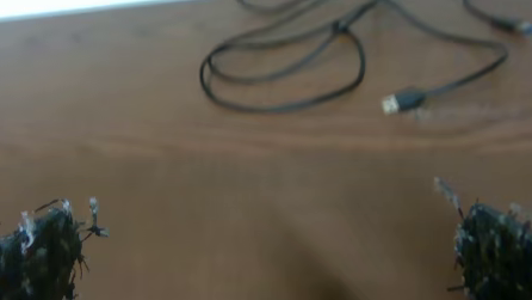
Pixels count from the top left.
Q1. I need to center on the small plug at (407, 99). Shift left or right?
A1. Right

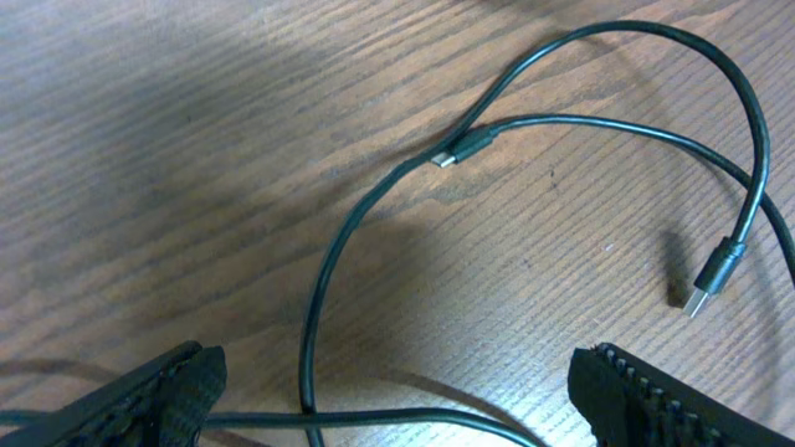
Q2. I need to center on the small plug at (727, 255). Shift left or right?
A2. Right

